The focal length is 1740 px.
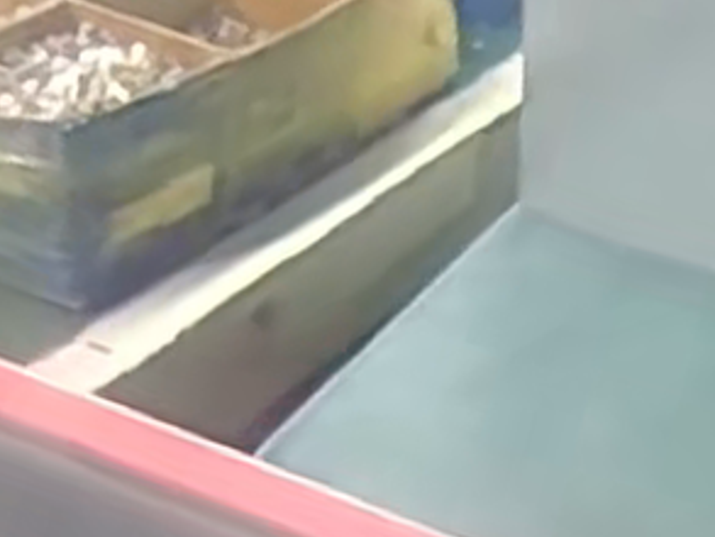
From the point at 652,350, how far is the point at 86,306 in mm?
336

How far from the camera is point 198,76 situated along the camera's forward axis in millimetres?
1062

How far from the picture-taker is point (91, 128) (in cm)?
101.4

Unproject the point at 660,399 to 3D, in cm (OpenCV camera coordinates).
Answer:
(17.2, 7.5, 98.6)

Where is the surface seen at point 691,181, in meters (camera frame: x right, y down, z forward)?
(0.199, -0.051, 1.027)

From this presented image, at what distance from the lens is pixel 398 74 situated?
1209 mm

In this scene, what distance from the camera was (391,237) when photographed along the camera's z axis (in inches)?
46.93

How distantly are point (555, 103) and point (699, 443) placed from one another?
23.2 cm

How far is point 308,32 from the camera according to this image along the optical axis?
1118 millimetres

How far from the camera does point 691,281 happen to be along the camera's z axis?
1.035 metres

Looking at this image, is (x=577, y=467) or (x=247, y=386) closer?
(x=577, y=467)

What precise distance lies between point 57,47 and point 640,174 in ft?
1.212

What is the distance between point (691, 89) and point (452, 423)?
244mm

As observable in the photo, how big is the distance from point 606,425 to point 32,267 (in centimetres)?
35.6

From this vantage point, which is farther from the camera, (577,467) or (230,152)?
(230,152)

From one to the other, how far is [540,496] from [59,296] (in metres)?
0.320

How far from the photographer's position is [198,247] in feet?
3.605

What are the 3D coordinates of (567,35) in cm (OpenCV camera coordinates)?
(12.6, -14.1, 104.2)

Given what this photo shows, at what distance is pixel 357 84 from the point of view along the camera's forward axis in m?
1.173

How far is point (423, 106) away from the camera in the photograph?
1.240 metres
